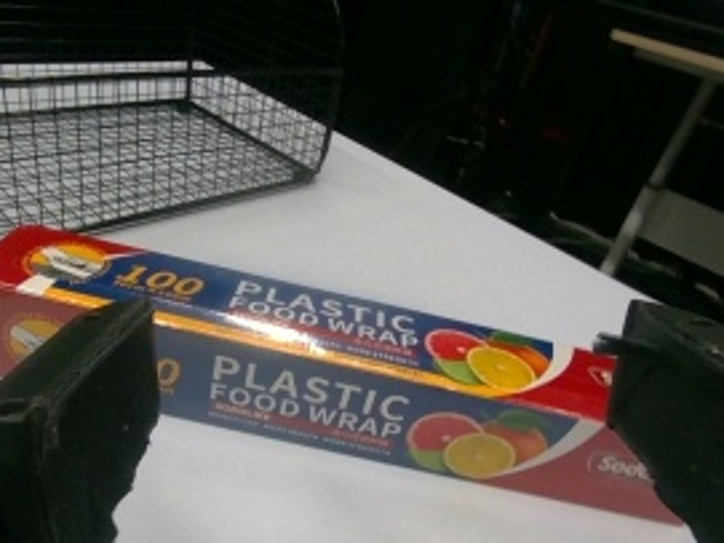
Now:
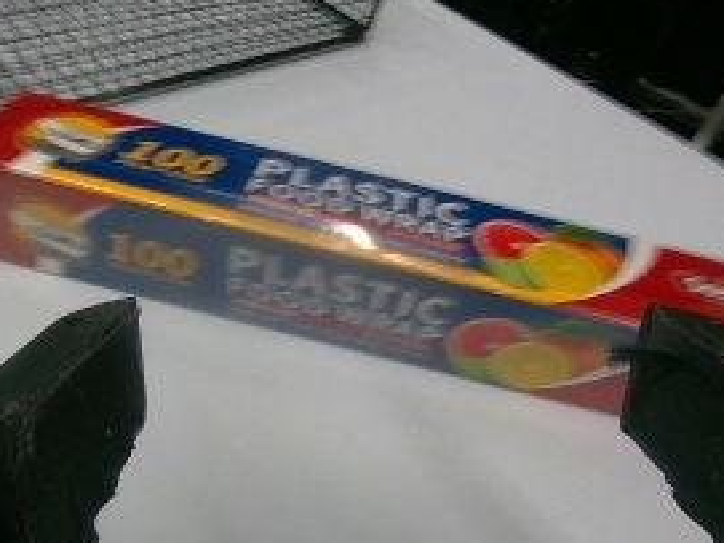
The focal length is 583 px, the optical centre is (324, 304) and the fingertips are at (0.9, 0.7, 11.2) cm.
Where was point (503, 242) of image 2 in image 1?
[451, 346]
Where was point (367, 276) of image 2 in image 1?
[335, 378]
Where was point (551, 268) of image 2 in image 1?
[492, 367]
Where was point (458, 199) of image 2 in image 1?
[408, 312]
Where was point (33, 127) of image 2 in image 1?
[38, 254]
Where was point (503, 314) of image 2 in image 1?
[454, 408]
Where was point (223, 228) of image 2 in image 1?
[208, 339]
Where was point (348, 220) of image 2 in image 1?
[318, 331]
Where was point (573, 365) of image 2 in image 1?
[518, 452]
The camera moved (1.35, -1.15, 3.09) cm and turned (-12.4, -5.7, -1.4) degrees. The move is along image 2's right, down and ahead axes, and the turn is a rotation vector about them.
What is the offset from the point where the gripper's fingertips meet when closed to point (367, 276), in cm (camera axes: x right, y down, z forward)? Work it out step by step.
In image 1: (335, 378)
Lens distortion: small
With the camera's turn undone = (335, 378) rotated by (12.4, 5.7, 1.4) degrees = (393, 252)
Disparity in x = 393 - 367 = 26 px
Pixels from centre = 393 - 324 = 69 px
Depth = (focal length * move right - pixels from centre * move ahead) / disparity = (583 * 1.35 - 69 * 3.09) / 26 = (787.05 - 213.21) / 26 = 573.84 / 26 = 22.1 cm
Right of the camera = (x - centre x) * depth / focal length = (367 - 324) * 22.1 / 583 = 1.6 cm
Down from the camera = (y - centre y) * depth / focal length = (276 - 304) * 22.1 / 583 = -1.1 cm
From the fingertips = (right, down, depth) - fingertips = (1.6, -1.1, 22.1) - (0.9, 0.7, 11.2) = (0.7, -1.8, 10.9) cm
Would closing now pinch that exact spot? no
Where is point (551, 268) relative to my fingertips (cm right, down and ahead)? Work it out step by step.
In image 1: (492, 367)
Lens distortion: small
With the camera's turn undone = (492, 367) rotated by (12.4, 5.7, 1.4) degrees = (557, 245)
Disparity in y = 245 - 268 = -23 px
Pixels from centre = 245 - 304 = -59 px
Depth = (focal length * move down - pixels from centre * move ahead) / disparity = (583 * (-1.15) - (-59) * 3.09) / (-23) = (-670.45 - (-182.31)) / (-23) = -488.14 / (-23) = 21.2 cm
Right of the camera = (x - centre x) * depth / focal length = (551 - 324) * 21.2 / 583 = 8.3 cm
Down from the camera = (y - centre y) * depth / focal length = (268 - 304) * 21.2 / 583 = -1.3 cm
From the fingertips = (right, down, depth) - fingertips = (8.3, -1.3, 21.2) - (0.9, 0.7, 11.2) = (7.4, -2.0, 10.0) cm
Would closing now pinch that exact spot? no
